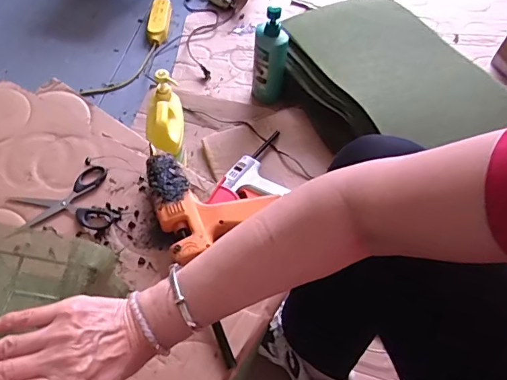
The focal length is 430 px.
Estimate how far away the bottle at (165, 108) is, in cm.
85.6
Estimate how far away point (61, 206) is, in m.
0.581
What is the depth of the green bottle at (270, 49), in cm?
102.8
